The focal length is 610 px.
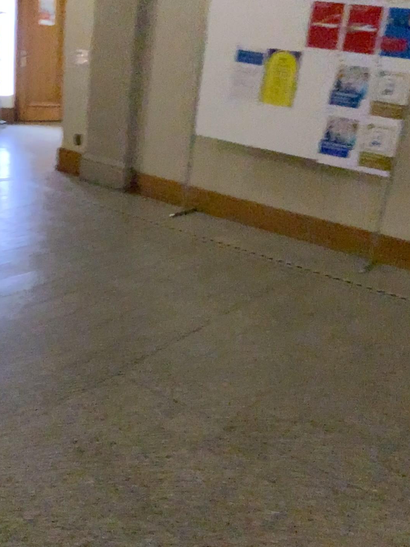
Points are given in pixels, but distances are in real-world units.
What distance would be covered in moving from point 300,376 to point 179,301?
102 cm

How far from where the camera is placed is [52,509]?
1935 mm

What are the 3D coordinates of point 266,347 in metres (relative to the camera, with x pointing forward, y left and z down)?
(3.30, -0.33, 0.40)

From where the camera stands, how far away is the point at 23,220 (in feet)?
16.3

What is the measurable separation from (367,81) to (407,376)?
2444 mm

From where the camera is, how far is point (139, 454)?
7.45 feet

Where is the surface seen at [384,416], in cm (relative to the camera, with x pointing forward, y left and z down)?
(277, -82, 65)

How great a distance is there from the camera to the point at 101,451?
2.26 metres

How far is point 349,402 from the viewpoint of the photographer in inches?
113

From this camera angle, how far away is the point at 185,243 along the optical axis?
499 cm

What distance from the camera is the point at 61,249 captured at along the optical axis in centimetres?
442

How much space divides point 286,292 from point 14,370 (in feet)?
6.70

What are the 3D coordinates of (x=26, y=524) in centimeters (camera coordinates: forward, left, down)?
(187, 55, 77)

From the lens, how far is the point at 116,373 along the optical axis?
9.28 feet

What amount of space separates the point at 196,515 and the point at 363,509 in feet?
1.99

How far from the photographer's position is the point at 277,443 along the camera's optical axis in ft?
8.08

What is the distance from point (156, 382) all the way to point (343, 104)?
9.59 ft

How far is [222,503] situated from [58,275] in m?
2.25
